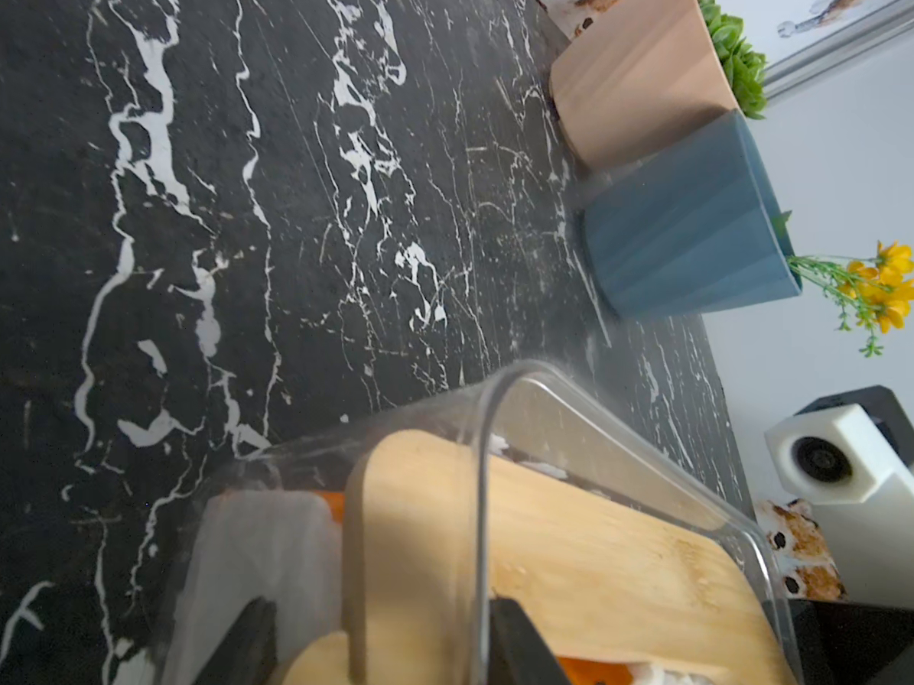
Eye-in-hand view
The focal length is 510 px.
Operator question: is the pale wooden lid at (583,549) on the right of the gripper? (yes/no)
Yes.
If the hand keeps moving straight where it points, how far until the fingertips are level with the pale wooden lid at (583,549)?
30 millimeters in the pointing direction.
